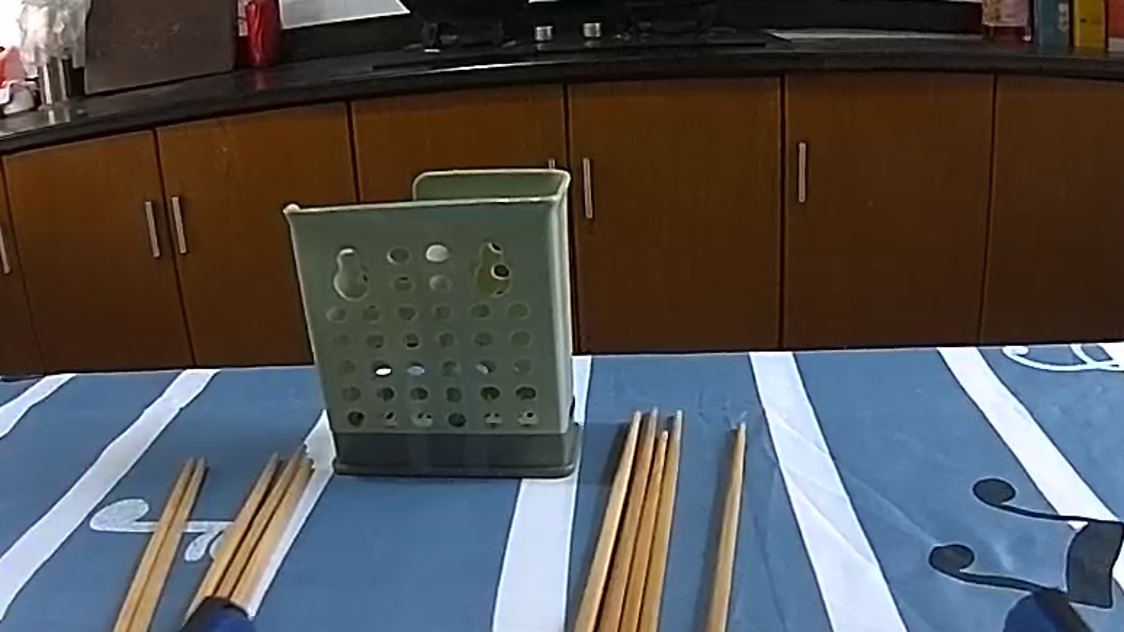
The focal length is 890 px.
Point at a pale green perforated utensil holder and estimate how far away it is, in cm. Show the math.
Position in the image: (442, 340)
Edge pixels: (426, 172), (438, 477)
Span in pixels = √((438 − 426)² + (477 − 172)²) = 305 px
True span ≈ 15.8 cm
Depth = focal length × true span ÷ span in pixels = 890 × 15.8 ÷ 305 = 46.1 cm
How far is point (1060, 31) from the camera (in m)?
1.836
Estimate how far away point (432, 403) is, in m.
0.434
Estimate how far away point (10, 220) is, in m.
1.440
